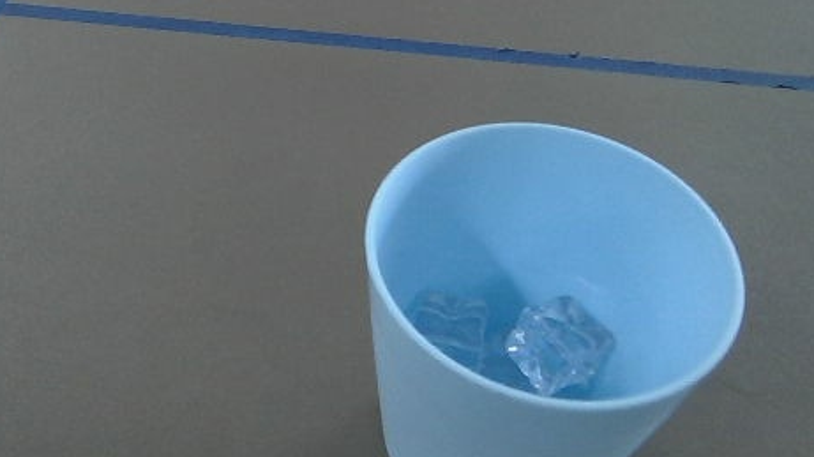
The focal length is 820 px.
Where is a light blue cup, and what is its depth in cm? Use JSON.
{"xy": [514, 216], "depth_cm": 21.2}
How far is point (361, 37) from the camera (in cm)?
37.2
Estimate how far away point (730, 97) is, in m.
0.346
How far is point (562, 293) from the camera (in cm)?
22.1
